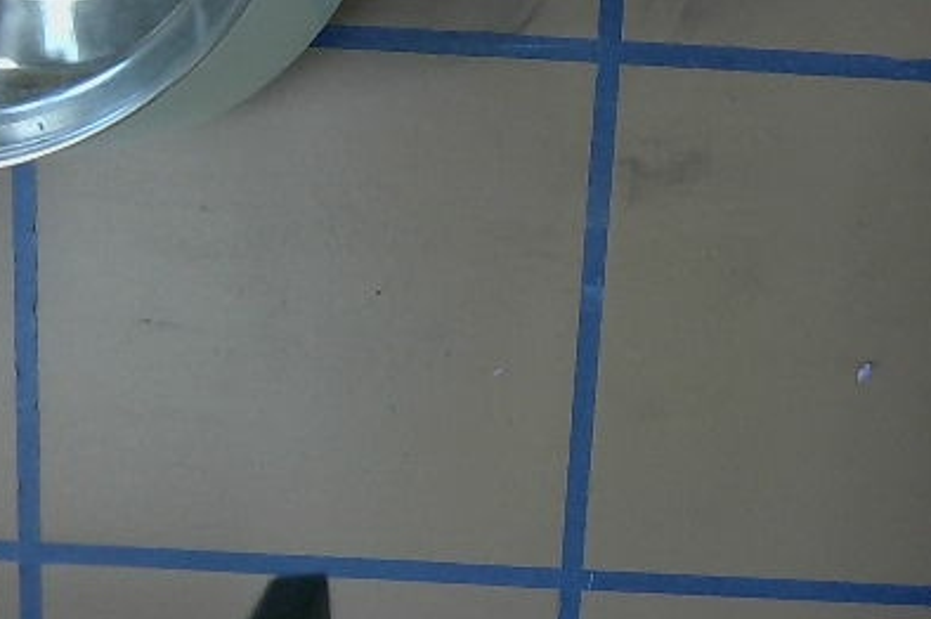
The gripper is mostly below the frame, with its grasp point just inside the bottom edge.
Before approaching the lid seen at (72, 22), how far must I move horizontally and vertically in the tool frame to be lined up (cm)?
Left by 19.3 cm, then up by 9.5 cm.

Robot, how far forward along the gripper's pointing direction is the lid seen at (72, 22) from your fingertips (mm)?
Approx. 241 mm.

